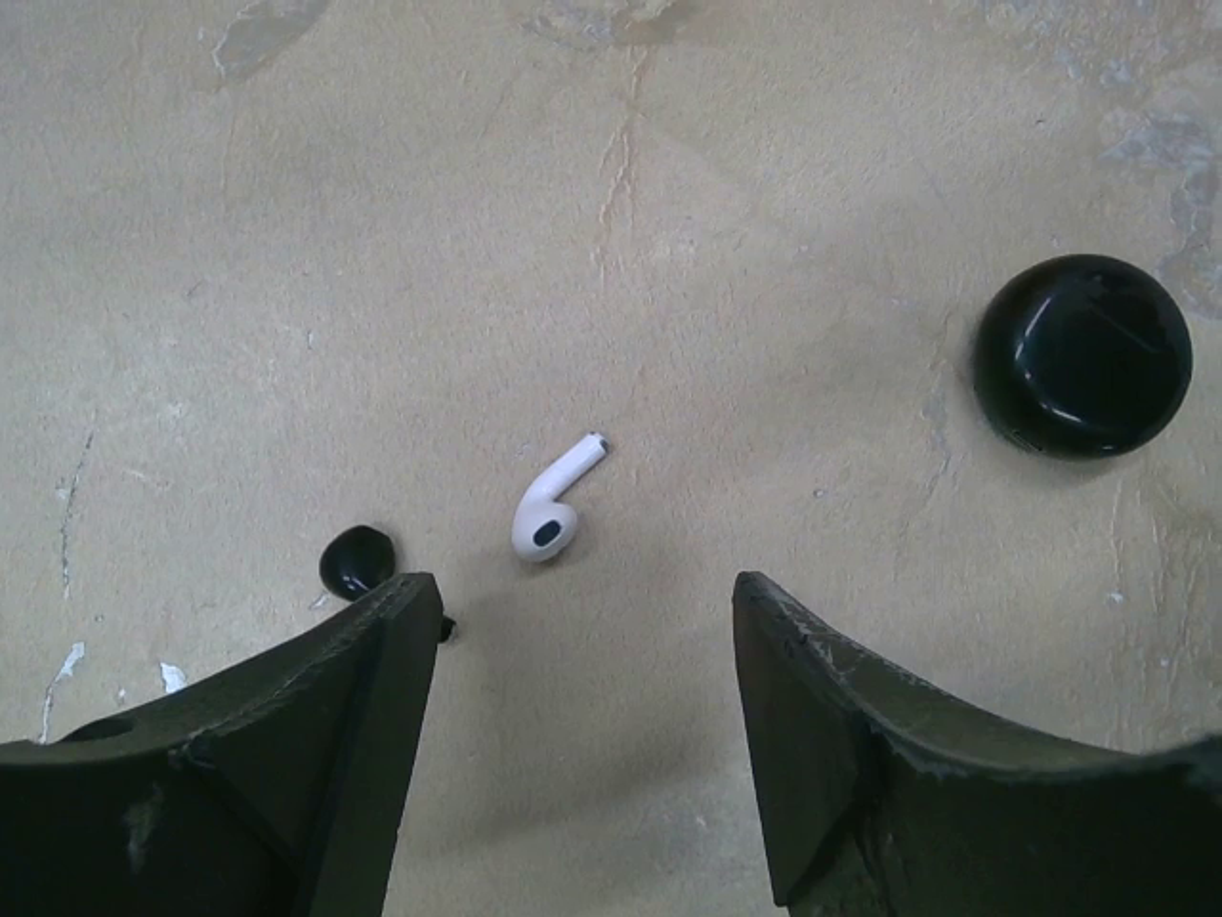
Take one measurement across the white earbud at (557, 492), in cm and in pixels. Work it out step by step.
Actual span ≈ 2.8 cm
Edges: (531, 560), (575, 446)
Span in the image = sqrt((575 - 531)^2 + (560 - 446)^2) = 122 px
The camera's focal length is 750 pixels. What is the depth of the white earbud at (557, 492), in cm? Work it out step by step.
Depth = focal length * actual span / span in the image = 750 * 2.8 / 122 = 17.2 cm
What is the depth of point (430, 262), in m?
0.177
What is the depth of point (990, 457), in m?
0.184
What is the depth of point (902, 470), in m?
0.182
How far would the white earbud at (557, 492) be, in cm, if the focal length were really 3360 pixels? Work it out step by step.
Depth = focal length * actual span / span in the image = 3360 * 2.8 / 122 = 77.1 cm
